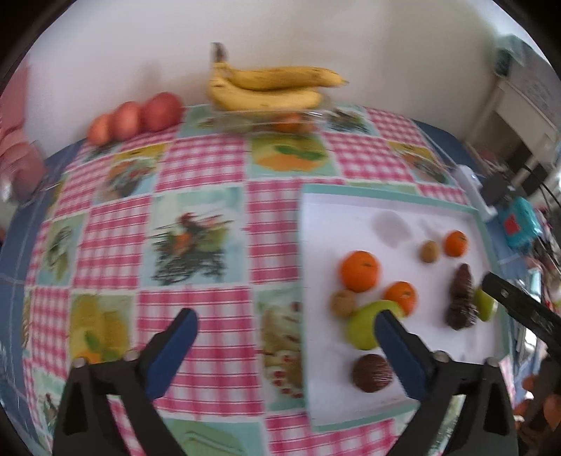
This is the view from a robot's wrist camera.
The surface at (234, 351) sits 17.2 cm from the camera.
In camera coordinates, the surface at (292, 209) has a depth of 24.0 cm.
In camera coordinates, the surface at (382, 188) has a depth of 25.9 cm.
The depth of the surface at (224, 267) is 20.6 cm.
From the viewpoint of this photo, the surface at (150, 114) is 26.6 cm away.
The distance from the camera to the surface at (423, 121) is 40.9 cm.
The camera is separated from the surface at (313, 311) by 19.0 cm.
